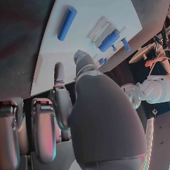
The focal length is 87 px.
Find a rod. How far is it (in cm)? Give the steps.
Position in the image: (67, 23)
Opposite edges: (59, 40), (73, 7)
Size in the image = sqrt((73 - 59)^2 + (40 - 7)^2) = 36 px
True size: about 4.9 cm
Depth = focal length * true size / size in the image = 87 * 4.9 / 36 = 11.8 cm
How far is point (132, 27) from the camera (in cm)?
23.4
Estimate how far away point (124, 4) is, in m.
0.133
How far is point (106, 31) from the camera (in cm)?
17.6
